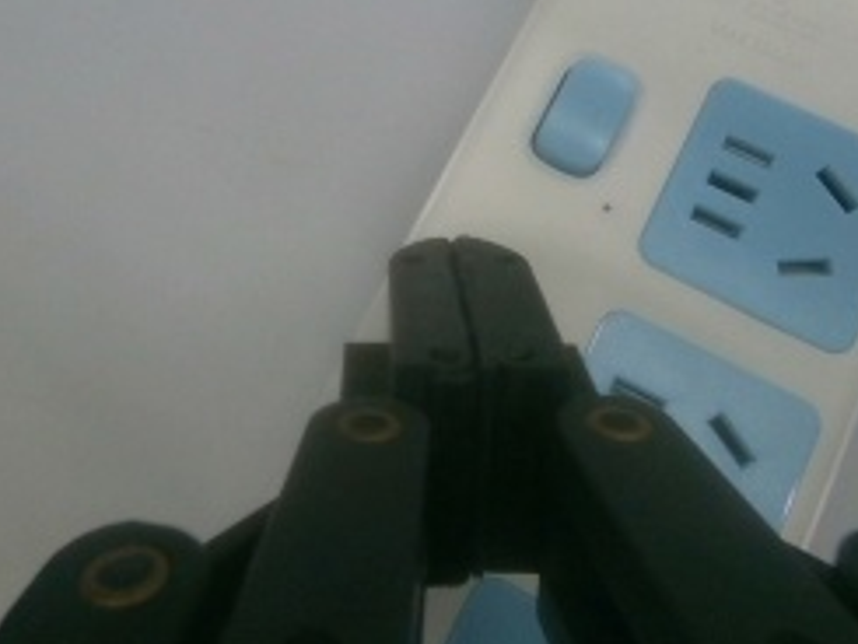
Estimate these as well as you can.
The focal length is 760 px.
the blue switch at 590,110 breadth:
11 mm
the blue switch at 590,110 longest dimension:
20 mm
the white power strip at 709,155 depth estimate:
118 mm
